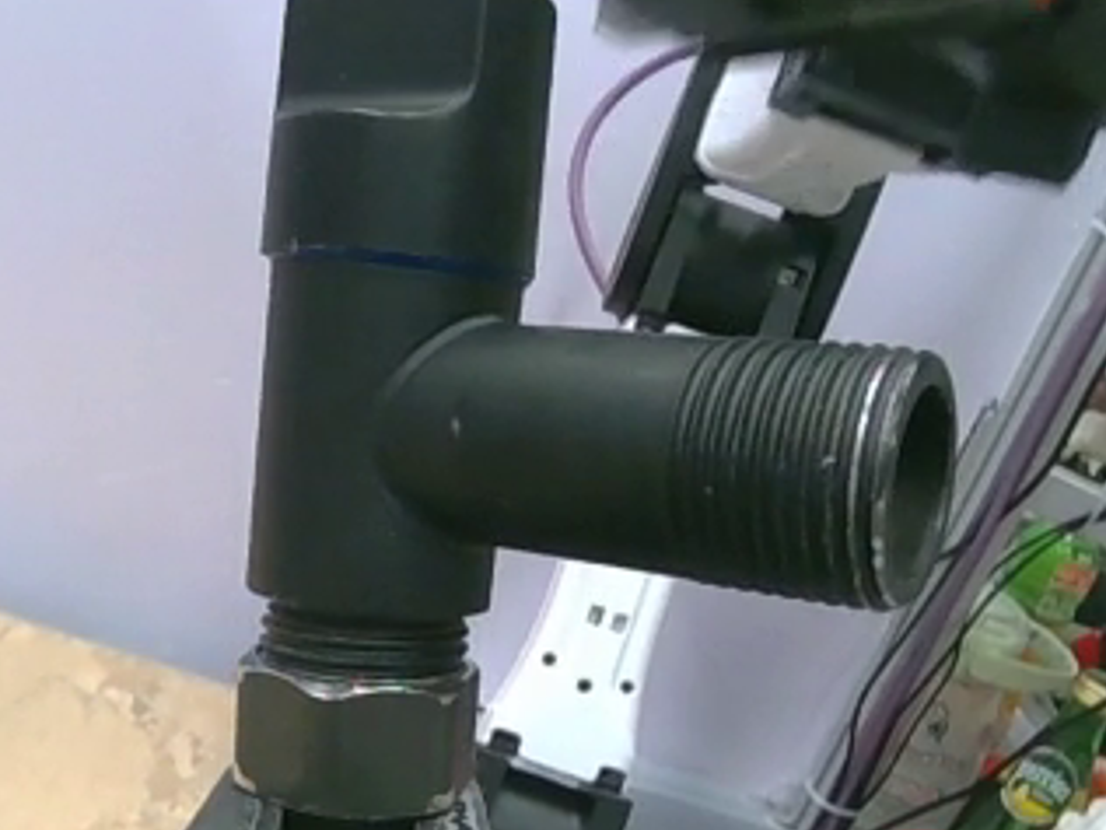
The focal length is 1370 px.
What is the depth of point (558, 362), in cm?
11.4
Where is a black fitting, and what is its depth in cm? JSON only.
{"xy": [775, 467], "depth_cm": 10.0}
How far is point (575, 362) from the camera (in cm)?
11.3
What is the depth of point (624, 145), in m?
0.755
